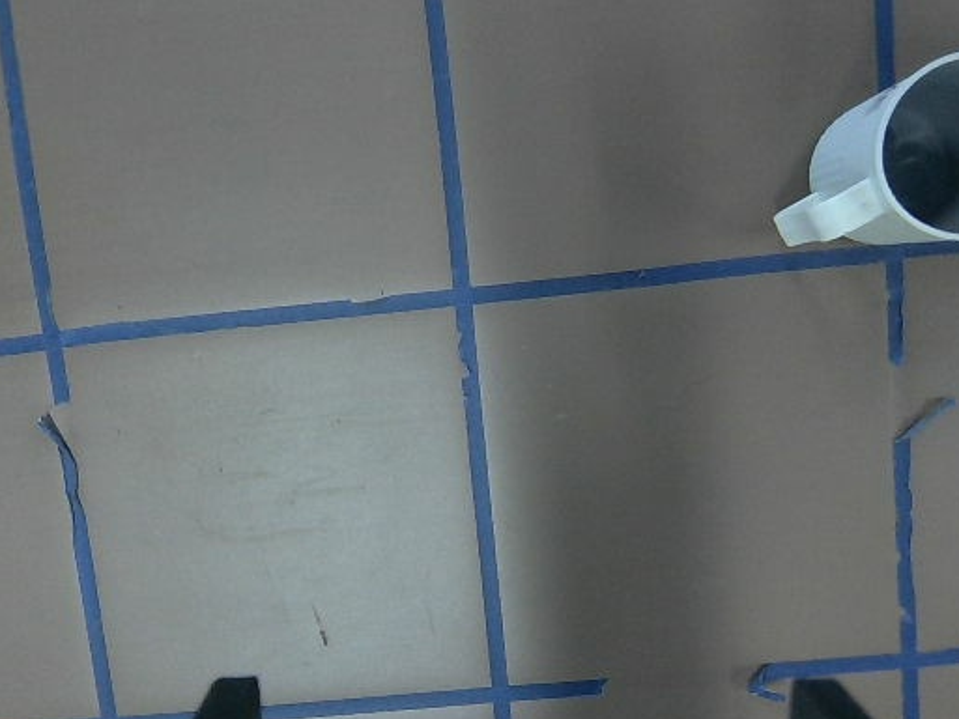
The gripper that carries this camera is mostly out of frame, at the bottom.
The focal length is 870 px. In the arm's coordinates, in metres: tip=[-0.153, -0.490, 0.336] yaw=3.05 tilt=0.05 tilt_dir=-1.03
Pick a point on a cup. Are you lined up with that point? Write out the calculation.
Cup: pixel (939, 159)
Going straight down, the gripper lands at: (497, 444)
Gap right in the image ≈ 0.244 m
Gap up in the image ≈ 0.153 m
Image right, in the arm's axes = (cos(yaw), sin(yaw)) = (cos(3.05), sin(3.05)) = (-0.996, 0.091)
Image up, in the arm's axes = (-sin(yaw), cos(yaw)) = (-0.091, -0.996)
Move = gap right × image right + gap up × image up = 0.244 × (-0.996, 0.091) + 0.153 × (-0.091, -0.996) = (-0.257, -0.130) m
Target = tip + move = (-0.153, -0.490) + (-0.257, -0.130) = (-0.410, -0.620) m
Distance to move = √((-0.257)² + (-0.130)²) = 0.288 m
Lined up (within 0.02 m)? 0.288 ≥ 0.02, so no
